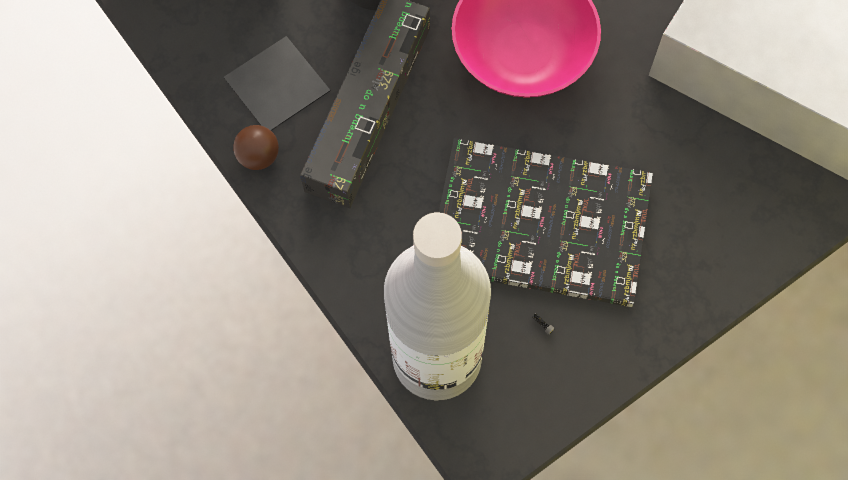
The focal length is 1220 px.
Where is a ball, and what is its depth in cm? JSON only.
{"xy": [256, 147], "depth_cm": 106.7}
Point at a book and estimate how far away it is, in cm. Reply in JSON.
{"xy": [549, 219], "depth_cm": 107.0}
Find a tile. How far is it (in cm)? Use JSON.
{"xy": [277, 84], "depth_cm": 112.8}
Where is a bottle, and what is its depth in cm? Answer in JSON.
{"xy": [437, 311], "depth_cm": 82.8}
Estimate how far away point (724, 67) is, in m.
1.048
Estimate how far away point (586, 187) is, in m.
1.080
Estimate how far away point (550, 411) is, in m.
1.024
